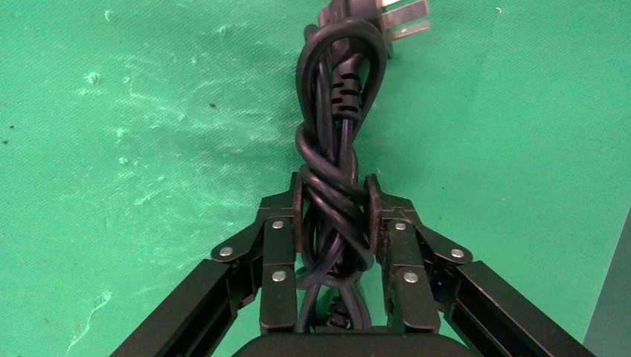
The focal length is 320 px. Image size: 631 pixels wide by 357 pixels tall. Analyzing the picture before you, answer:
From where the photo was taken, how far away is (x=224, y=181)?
0.176m

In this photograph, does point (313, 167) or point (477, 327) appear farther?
point (313, 167)

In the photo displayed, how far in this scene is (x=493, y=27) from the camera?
0.525ft

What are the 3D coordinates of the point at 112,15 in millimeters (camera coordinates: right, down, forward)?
(-98, -81, 155)

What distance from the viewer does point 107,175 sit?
17.2cm

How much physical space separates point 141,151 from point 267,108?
0.070 m

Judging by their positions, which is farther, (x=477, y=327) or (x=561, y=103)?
(x=561, y=103)

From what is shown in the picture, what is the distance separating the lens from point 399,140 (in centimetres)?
17.0

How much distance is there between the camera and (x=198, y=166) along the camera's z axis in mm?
173

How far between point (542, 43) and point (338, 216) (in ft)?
0.451

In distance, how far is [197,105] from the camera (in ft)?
0.544

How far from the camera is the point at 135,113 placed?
0.165 metres

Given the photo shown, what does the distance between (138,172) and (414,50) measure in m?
0.156

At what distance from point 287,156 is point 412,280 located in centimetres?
10.0

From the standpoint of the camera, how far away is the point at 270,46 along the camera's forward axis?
0.161 meters

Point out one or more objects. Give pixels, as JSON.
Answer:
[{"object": "power cord", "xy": [337, 111]}]

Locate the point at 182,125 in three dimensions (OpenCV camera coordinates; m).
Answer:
(-0.069, -0.030, 0.168)
